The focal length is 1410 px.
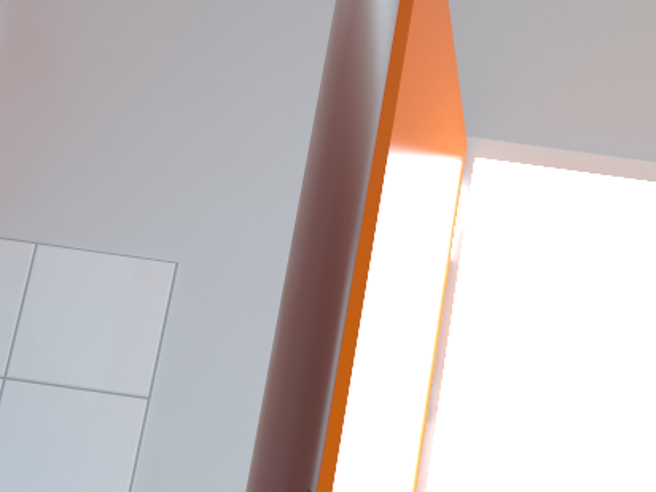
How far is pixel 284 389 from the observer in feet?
6.60

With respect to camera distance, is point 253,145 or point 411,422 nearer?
point 253,145

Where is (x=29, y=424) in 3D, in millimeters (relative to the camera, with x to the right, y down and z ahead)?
(-376, 227, 1823)

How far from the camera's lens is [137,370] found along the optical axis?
184cm

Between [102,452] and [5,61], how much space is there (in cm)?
57

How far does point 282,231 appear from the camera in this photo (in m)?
1.90

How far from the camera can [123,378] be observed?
6.02 feet

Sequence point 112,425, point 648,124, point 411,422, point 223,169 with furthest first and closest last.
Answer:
point 648,124
point 411,422
point 223,169
point 112,425

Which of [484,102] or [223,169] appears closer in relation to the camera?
[223,169]

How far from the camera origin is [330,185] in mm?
2234

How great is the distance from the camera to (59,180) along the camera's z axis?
6.37 ft

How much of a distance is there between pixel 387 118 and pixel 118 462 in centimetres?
58

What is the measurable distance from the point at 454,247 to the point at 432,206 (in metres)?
0.41

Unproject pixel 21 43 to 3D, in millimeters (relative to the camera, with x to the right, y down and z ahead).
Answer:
(-418, -276, 2017)

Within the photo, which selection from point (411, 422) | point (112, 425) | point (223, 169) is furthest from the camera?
point (411, 422)

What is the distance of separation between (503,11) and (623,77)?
292 mm

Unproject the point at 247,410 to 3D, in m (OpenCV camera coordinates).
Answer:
(-0.10, 0.21, 1.82)

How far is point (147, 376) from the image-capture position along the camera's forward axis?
6.02ft

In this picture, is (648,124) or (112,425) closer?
(112,425)

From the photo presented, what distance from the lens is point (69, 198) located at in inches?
76.1

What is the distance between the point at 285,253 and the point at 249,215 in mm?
73

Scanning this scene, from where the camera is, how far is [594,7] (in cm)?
301

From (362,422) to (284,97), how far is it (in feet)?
1.50
